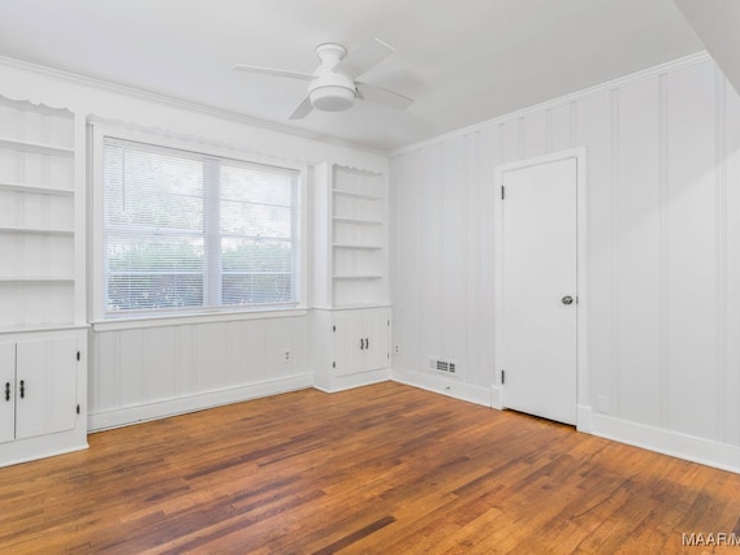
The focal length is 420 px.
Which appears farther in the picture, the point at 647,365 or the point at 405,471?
the point at 647,365

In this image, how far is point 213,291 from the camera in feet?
13.2

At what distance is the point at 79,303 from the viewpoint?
305cm

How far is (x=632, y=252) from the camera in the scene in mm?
3251

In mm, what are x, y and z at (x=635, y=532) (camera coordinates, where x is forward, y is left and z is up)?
(2116, -1281, -1236)

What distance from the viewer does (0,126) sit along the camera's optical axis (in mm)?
2922

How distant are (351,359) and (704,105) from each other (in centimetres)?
363

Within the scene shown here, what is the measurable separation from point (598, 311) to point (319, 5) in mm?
2939

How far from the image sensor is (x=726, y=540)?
2070mm

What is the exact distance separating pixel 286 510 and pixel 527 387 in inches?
97.1

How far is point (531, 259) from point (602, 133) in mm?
1129

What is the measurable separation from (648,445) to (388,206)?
343 centimetres

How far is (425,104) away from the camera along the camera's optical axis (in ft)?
12.2

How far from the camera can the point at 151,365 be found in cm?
357

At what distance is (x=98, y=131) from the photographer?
10.7ft

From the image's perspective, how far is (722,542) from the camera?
6.74 ft

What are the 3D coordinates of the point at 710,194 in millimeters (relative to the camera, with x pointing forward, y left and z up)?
(2911, -2247, 550)

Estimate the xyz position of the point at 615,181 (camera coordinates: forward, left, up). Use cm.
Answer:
(334, -188, 74)

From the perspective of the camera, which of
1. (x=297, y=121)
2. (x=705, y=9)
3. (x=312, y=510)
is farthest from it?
(x=297, y=121)

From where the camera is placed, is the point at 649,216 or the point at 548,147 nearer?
the point at 649,216

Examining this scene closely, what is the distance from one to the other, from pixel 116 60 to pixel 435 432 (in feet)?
11.8

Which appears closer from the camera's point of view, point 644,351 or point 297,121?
point 644,351

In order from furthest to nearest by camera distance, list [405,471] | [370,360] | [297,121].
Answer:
[370,360]
[297,121]
[405,471]
